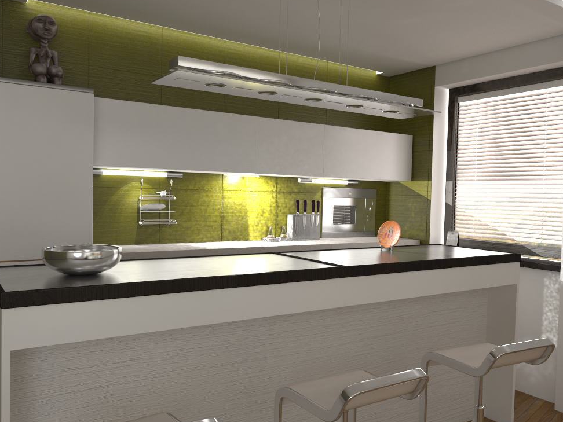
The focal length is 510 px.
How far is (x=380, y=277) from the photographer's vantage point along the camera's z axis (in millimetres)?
2617

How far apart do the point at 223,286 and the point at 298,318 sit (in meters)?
0.63

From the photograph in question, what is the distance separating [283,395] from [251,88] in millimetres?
1410

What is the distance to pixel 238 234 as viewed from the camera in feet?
13.9

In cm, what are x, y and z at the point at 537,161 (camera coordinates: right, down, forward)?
(201, -39, 405)

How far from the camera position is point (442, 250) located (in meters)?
3.38

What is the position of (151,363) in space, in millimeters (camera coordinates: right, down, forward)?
(-551, 648, 2171)

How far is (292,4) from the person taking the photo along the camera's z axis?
10.6 ft

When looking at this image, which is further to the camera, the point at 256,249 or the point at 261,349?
the point at 256,249

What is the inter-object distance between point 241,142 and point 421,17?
1.50 metres

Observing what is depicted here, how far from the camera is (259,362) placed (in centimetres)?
247

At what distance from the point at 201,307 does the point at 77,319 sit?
1.56 feet

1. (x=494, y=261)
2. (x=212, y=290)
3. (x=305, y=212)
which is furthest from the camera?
(x=305, y=212)

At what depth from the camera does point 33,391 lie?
192cm

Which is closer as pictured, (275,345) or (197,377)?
(197,377)

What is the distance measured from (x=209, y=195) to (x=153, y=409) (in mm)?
2117

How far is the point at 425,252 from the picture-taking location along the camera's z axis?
3.24m

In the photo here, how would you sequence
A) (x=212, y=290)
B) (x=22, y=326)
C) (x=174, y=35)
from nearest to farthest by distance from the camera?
1. (x=22, y=326)
2. (x=212, y=290)
3. (x=174, y=35)

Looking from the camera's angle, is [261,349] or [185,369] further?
[261,349]

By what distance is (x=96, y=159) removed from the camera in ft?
10.7

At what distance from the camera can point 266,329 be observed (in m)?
2.49

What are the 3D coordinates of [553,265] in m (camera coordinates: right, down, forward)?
(1.95, 0.40, 3.70)

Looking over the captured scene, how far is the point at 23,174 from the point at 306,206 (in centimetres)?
225
